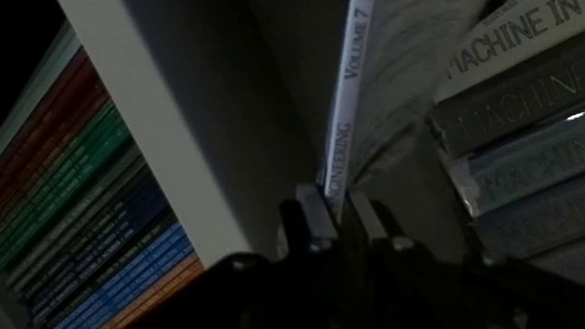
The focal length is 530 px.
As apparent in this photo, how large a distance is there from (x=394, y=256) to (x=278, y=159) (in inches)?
9.08

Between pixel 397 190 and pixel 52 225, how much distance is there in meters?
0.32

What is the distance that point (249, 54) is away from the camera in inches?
15.68

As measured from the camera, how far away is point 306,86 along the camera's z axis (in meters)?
0.51

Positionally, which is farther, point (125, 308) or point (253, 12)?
point (253, 12)

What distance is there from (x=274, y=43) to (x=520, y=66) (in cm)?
22.6

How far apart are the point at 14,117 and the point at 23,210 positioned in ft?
0.24

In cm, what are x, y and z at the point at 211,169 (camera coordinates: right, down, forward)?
(-3.4, 0.2, 22.0)

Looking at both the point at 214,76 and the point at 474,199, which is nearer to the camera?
the point at 214,76

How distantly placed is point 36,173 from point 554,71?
1.128ft

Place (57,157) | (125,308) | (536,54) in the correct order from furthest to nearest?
(125,308) → (57,157) → (536,54)

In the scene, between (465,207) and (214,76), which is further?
(465,207)

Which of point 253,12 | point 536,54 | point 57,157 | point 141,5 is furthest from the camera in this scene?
point 253,12

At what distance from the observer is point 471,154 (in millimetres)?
359

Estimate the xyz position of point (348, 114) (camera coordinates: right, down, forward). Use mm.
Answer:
(15, -13, 144)

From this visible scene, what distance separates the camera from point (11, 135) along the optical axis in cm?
35.1

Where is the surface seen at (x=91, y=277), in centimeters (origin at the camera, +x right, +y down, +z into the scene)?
(-15.6, 8.8, 40.1)

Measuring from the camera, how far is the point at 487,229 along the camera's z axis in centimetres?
37.4

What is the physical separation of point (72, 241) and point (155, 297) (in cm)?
7.7

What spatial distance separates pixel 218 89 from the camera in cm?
27.6

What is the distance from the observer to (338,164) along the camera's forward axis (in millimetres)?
151

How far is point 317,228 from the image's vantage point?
138 mm

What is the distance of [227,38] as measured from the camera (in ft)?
1.13
